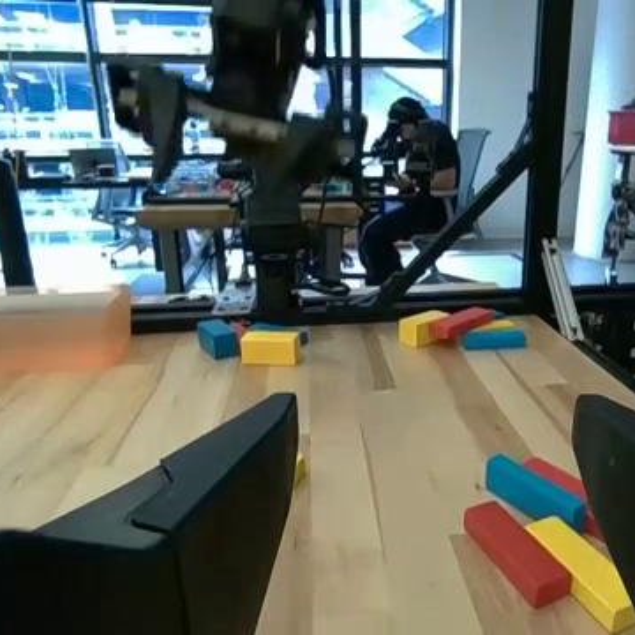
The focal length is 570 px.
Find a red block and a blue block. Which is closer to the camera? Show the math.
Red block: pixel (517, 554), depth ≈ 32.5 cm
Blue block: pixel (542, 500), depth ≈ 36.9 cm
Depths: 32.5 < 36.9
Answer: red block
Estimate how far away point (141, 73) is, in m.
0.375
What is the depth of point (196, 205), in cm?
207.9
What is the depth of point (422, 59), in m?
3.906
